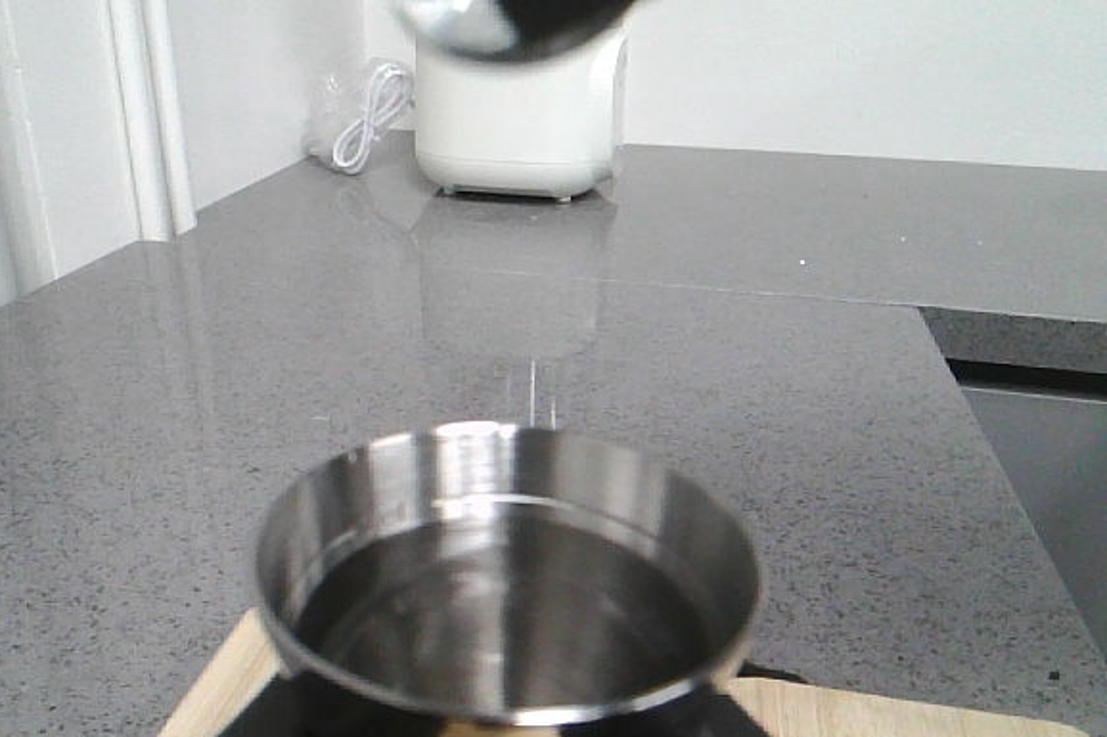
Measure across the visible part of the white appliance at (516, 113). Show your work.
Actual size: about 20.7 cm
Opposite edges: (416, 113), (621, 113)
Size in pixels = 621 - 416 = 205 px
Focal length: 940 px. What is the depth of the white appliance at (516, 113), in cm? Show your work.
Depth = focal length * actual size / size in pixels = 940 * 20.7 / 205 = 94.9 cm
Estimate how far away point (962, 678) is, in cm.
34.3
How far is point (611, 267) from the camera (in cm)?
78.4
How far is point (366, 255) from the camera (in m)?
0.79
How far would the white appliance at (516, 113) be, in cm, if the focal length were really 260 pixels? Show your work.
Depth = focal length * actual size / size in pixels = 260 * 20.7 / 205 = 26.3 cm
